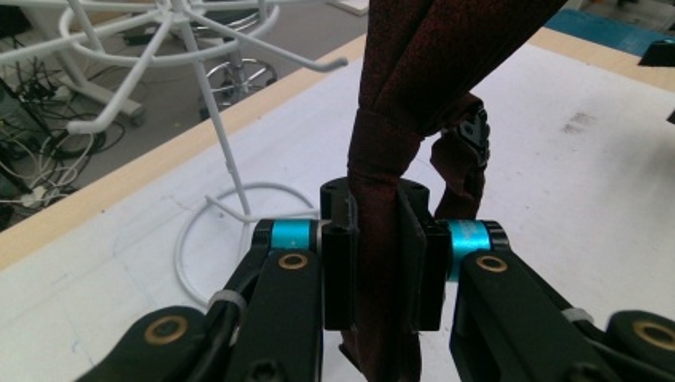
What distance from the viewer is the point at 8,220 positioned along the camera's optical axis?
116.4cm

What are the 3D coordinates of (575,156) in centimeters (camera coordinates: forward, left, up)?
(37.6, -26.0, 3.8)

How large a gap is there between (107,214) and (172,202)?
0.209 feet

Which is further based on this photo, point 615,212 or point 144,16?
point 615,212

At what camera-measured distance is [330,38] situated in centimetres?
183.4

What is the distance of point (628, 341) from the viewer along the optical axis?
0.172 feet

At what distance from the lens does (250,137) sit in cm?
41.0

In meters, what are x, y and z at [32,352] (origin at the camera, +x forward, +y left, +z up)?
(0.262, 0.232, -0.123)

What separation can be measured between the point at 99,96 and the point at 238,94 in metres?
0.58

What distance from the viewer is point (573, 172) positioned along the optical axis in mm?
362

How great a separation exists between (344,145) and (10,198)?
1381mm

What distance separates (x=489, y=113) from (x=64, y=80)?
1.89m

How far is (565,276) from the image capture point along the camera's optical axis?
290mm

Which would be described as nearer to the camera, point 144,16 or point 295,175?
point 144,16

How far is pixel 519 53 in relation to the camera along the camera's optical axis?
1.676 feet

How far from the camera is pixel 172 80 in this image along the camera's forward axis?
1.67 m

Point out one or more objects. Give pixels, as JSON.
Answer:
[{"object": "dark red fabric strap", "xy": [386, 159]}]

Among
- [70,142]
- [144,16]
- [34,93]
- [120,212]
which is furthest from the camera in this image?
[34,93]
